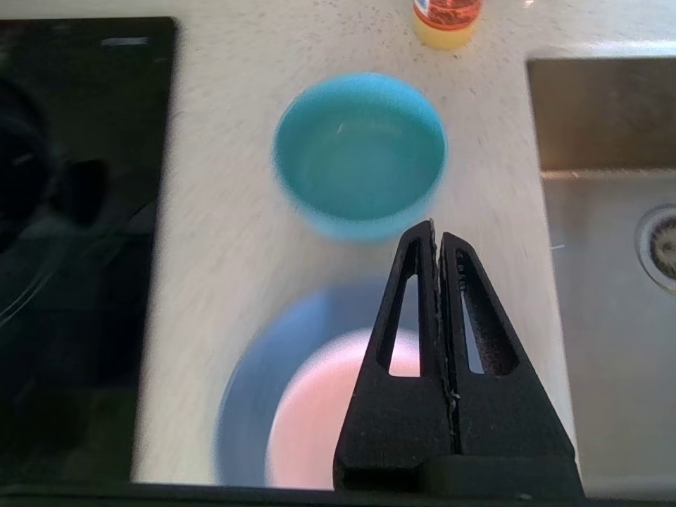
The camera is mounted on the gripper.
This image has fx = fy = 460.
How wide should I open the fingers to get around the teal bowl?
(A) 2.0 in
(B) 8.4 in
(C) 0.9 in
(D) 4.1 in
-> D
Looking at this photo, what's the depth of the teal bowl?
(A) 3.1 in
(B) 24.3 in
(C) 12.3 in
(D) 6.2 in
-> C
